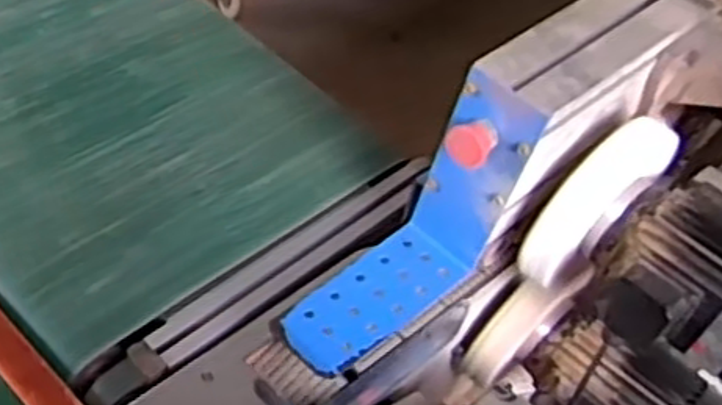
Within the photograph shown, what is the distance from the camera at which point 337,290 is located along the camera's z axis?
0.872m

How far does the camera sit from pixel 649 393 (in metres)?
0.975

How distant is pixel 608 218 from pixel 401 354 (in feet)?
0.797

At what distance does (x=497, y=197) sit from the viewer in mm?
853

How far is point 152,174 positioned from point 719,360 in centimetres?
56.3

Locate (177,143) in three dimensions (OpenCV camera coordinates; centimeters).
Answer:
(-20.7, -6.7, 101.9)

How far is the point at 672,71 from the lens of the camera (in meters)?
0.923

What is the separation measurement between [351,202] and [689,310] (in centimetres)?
36.2

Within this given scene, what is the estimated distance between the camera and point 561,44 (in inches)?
33.45

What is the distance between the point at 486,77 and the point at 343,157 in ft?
1.008

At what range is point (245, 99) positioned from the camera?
1107 mm

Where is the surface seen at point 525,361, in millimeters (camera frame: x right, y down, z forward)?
(174, 176, 1041)

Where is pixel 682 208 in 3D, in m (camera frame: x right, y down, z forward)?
(0.273, 0.008, 0.869)

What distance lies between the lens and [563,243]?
89.5cm

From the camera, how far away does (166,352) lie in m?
0.837

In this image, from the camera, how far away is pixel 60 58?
1053 millimetres
